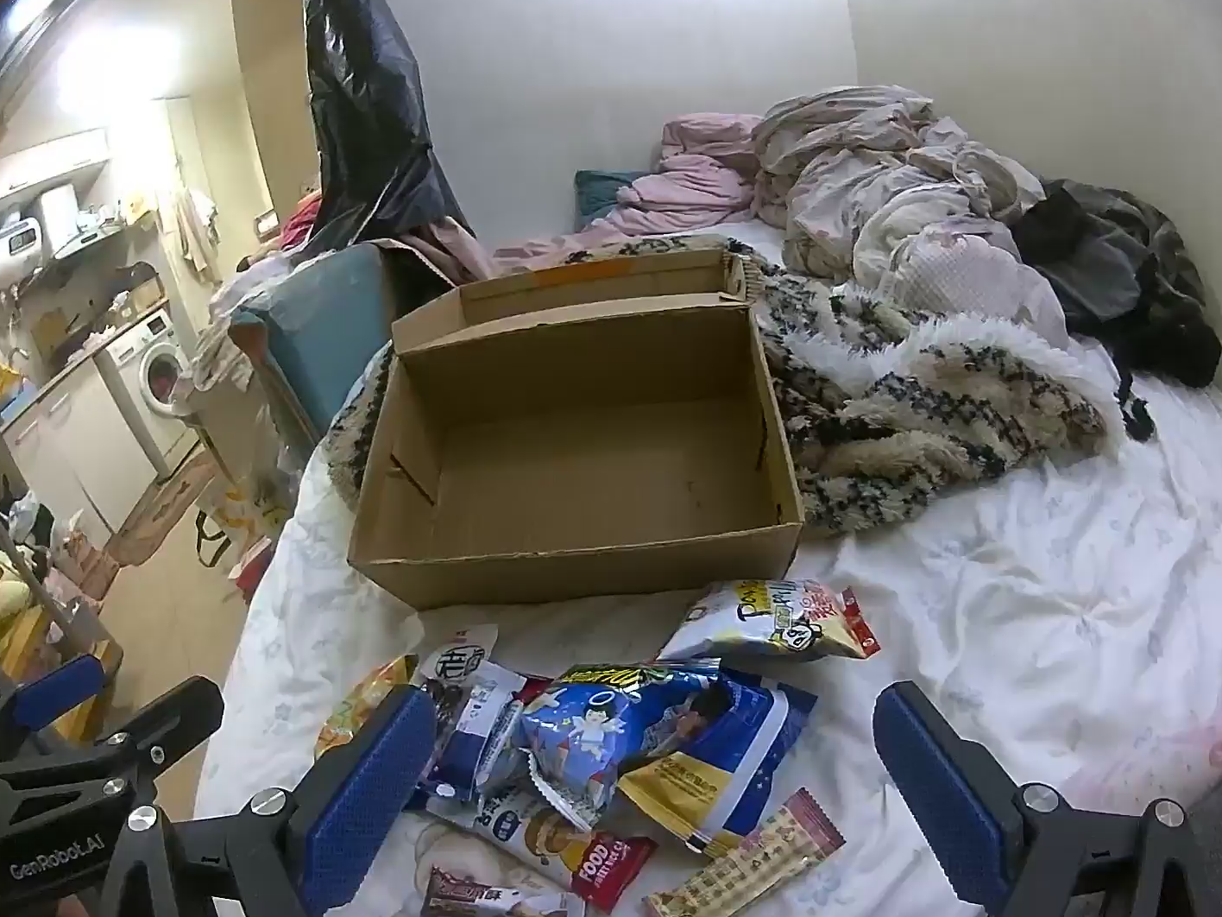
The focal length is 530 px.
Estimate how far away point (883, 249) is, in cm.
60.1
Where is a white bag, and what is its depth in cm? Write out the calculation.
Pixel: (777, 622)
Edge pixels: (682, 622), (863, 618)
Apparent span = √((863 - 682)² + (622 - 618)²) = 181 px
Actual span ≈ 10.0 cm
Distance from the camera = focal length · actual span / apparent span = 530 · 10.0 / 181 = 29.3 cm
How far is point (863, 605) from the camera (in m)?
0.33
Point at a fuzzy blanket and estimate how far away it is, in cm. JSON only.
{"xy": [936, 412], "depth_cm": 38.2}
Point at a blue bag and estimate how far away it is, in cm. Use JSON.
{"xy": [668, 743], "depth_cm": 22.9}
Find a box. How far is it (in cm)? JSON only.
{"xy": [574, 557], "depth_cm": 29.4}
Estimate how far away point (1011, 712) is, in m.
0.25
